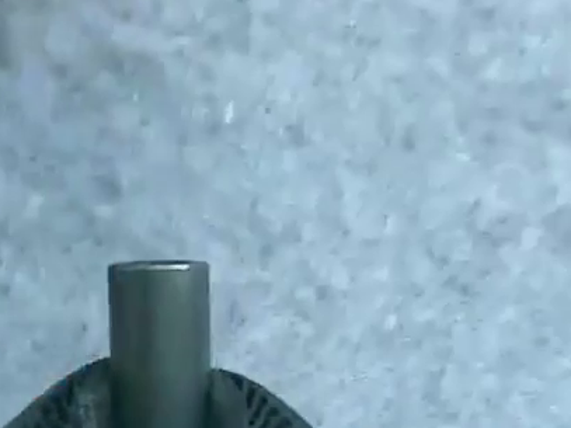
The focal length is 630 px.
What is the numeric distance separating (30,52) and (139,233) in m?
0.046

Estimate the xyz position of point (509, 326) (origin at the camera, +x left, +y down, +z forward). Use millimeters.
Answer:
(-55, 28, 160)

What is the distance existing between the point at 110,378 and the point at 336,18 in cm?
9.5

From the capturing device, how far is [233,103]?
0.147 m

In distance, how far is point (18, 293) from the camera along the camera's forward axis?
0.463ft

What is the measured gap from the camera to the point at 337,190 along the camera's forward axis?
152mm

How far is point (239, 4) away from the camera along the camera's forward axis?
147 millimetres

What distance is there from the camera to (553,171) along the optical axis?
161mm

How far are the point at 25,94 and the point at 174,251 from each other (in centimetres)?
4.8

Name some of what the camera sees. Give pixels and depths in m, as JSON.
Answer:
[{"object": "short black sleeve", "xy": [156, 343], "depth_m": 0.106}]

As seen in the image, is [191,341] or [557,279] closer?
[191,341]

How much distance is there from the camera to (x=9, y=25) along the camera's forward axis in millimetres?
138

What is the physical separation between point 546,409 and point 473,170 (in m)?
0.063

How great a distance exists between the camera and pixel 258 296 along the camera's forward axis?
5.86 inches

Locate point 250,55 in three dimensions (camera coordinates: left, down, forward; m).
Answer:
(0.008, -0.036, 0.147)

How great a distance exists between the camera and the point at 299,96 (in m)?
0.149

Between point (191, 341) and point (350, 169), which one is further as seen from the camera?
point (350, 169)

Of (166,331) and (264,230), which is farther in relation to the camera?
(264,230)
